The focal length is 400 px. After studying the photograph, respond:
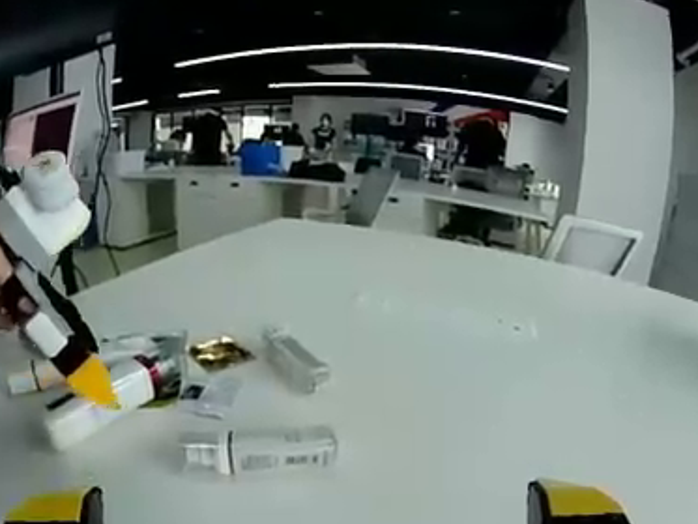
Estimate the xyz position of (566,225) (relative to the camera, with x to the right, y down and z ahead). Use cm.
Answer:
(66.1, -13.0, 108.0)

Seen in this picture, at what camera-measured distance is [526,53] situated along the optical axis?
170.86 inches

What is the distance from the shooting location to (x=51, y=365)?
0.329 m

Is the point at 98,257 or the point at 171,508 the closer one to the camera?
the point at 171,508

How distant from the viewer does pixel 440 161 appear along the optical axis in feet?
16.223

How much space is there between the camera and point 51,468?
0.749 ft

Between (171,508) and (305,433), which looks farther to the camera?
(305,433)

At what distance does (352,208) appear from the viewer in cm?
239.1

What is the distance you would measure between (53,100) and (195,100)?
521.3cm

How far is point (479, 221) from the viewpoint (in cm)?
345.3

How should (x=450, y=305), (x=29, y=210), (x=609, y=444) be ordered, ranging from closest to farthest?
1. (x=29, y=210)
2. (x=609, y=444)
3. (x=450, y=305)

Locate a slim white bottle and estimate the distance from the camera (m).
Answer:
[264, 451], 0.267 m

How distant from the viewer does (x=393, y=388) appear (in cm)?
40.9

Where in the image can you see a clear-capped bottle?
[298,358]

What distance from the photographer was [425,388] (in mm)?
412

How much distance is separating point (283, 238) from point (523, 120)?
5.620 metres

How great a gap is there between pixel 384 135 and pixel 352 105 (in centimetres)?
83.7

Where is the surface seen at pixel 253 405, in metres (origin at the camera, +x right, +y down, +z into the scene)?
(-0.093, 0.139, 0.360)

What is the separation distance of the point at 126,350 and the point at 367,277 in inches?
18.78
